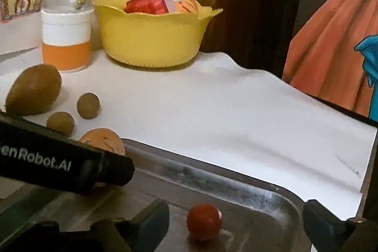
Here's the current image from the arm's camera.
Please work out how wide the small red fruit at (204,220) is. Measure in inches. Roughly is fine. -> 1
